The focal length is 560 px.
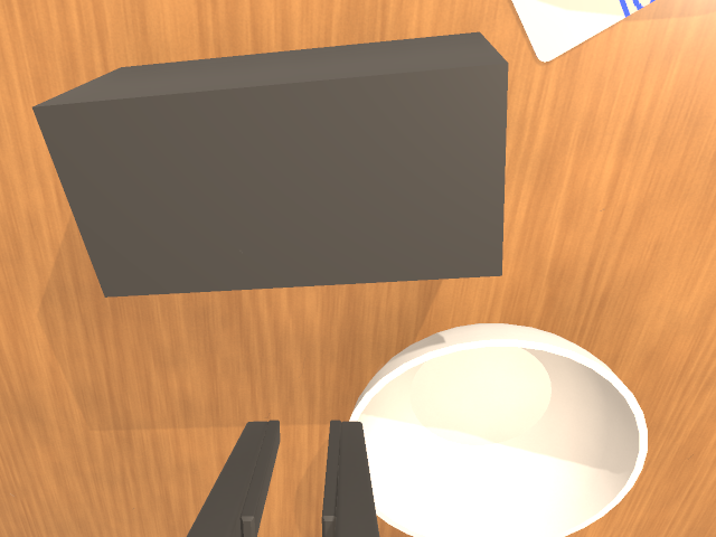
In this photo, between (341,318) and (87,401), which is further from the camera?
(87,401)

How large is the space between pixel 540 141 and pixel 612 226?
4.5cm

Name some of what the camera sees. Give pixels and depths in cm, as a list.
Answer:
- bowl [499, 435]: 26.0 cm
- block [289, 167]: 14.9 cm

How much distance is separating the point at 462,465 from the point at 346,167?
0.571ft

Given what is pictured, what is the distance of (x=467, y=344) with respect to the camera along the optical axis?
192mm

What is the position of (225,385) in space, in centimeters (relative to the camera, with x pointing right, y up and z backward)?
(-6.1, -5.4, -26.1)

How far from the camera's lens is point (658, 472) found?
272 mm

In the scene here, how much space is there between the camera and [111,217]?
6.28 inches

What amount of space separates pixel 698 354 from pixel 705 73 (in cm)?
11.7

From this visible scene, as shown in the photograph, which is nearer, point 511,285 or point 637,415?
point 637,415

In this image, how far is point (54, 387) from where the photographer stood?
0.268 metres

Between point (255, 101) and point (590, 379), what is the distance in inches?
6.62

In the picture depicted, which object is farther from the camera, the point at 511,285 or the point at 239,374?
the point at 239,374

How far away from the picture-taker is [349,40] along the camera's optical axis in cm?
18.3

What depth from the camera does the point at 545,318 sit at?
232 mm

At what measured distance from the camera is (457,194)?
15.0 centimetres

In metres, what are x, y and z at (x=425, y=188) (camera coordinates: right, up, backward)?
(0.018, 0.021, -0.149)

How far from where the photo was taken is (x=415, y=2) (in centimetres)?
17.6
